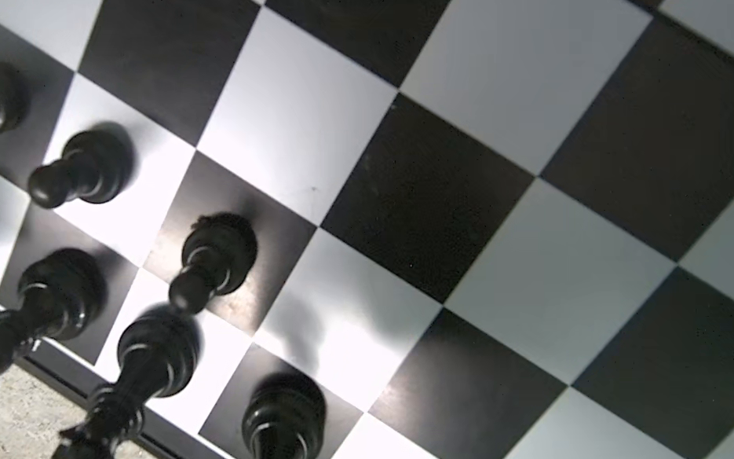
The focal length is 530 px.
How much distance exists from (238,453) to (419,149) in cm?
8.5

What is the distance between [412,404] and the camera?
0.13 meters

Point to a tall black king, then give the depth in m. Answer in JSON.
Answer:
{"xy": [276, 431], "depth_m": 0.120}

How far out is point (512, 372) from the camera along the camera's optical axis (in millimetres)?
126

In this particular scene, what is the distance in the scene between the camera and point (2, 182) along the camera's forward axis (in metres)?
0.12

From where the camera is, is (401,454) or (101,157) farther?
(401,454)

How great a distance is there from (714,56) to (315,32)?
71 millimetres

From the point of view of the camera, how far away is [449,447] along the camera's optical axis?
0.434 feet

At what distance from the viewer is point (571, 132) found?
11.1 centimetres

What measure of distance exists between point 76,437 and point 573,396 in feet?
0.34

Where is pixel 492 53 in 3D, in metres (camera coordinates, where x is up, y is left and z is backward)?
(0.031, -0.022, -0.107)

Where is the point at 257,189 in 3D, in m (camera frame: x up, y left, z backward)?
(0.008, 0.025, -0.115)

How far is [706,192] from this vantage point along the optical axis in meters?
0.11

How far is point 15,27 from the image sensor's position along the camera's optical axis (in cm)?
10.5

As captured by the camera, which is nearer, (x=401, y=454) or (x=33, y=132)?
(x=33, y=132)

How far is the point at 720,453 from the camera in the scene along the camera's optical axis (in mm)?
131

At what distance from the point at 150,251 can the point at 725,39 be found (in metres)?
0.12
